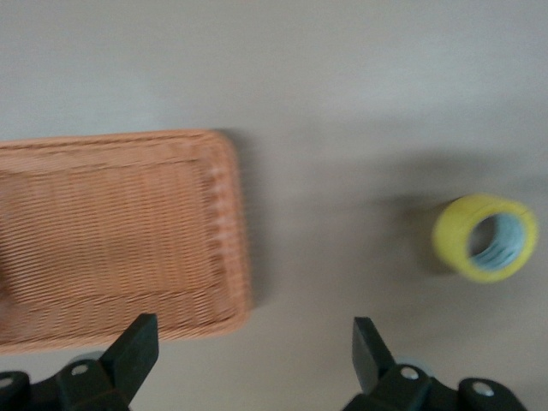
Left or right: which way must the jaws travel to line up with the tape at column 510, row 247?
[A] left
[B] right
B
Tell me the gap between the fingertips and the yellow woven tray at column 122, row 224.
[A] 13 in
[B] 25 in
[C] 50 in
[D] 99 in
A
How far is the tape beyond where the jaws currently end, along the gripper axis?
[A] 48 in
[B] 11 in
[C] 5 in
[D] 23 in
B
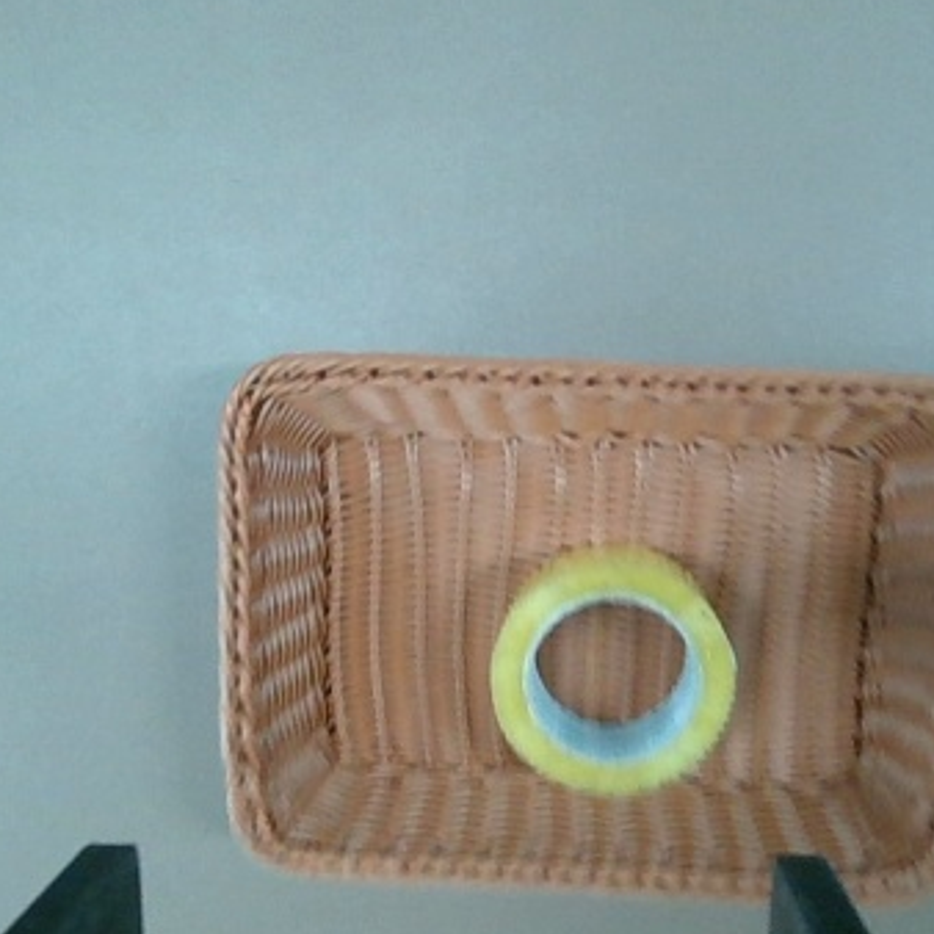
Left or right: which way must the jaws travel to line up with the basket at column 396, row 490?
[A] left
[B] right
A
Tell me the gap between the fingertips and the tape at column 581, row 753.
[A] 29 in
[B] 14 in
B
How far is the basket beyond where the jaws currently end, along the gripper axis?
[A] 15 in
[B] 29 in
A
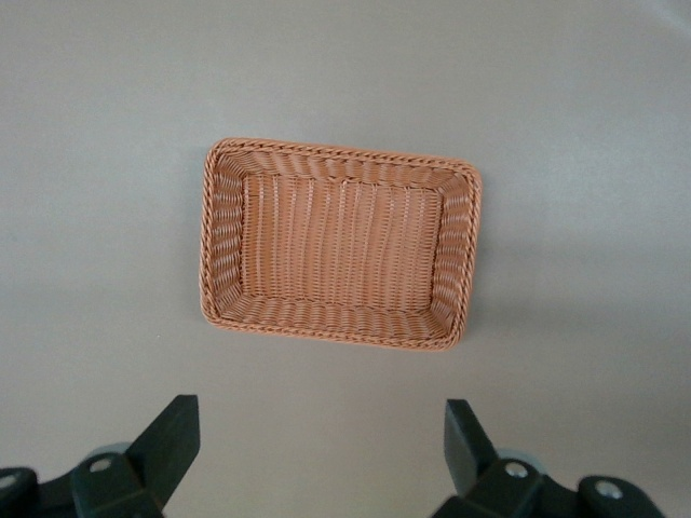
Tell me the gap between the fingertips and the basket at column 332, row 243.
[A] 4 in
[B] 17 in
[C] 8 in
B
